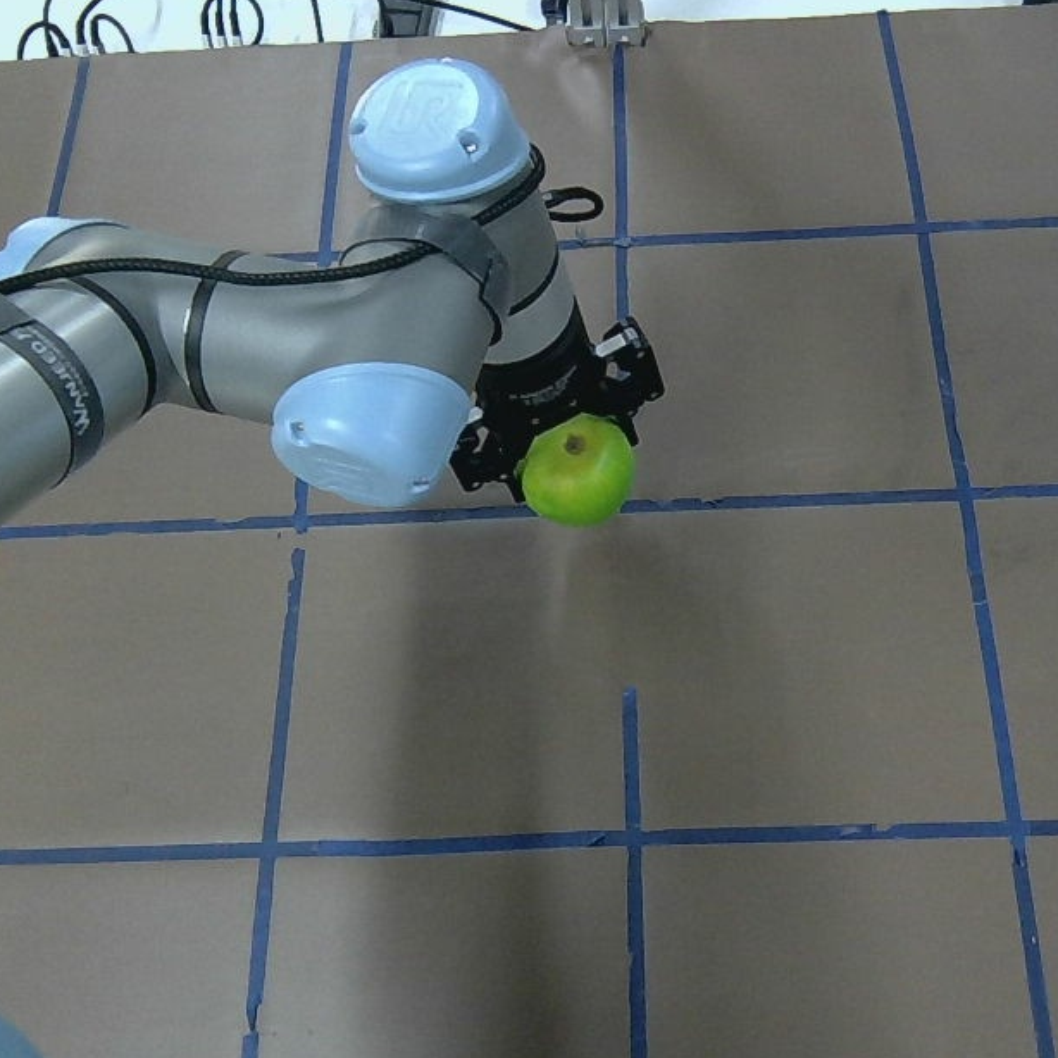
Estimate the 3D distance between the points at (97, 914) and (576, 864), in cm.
31.3
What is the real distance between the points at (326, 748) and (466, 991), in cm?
18.8
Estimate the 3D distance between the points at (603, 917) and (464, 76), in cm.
51.0
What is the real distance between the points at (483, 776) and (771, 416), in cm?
34.2
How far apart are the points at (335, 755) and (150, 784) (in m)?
0.127
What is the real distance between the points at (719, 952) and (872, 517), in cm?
32.0
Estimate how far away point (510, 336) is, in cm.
62.1
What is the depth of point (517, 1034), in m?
0.740
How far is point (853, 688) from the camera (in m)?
0.824
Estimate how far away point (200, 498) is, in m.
0.908
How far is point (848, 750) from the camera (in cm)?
80.1
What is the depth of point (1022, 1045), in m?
0.722
